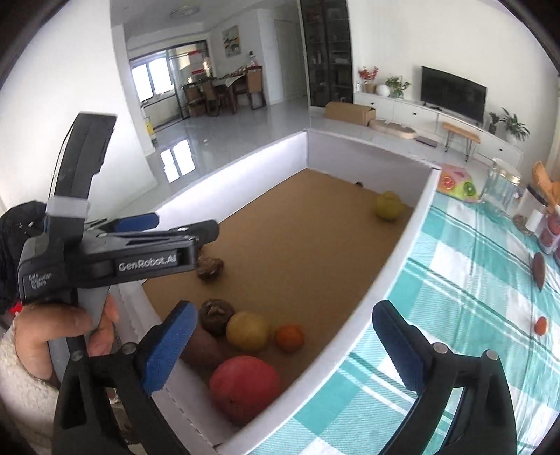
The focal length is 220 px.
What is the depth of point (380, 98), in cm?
210.6
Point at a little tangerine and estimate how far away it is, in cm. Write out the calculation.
Location: (288, 337)
Opposite edges: (274, 338), (304, 338)
Size in pixels = 304 - 274 = 30 px
Actual size ≈ 3.0 cm
Depth = focal length × actual size / size in pixels = 220 × 3.0 / 30 = 22.0 cm
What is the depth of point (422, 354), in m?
0.060
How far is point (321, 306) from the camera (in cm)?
24.3
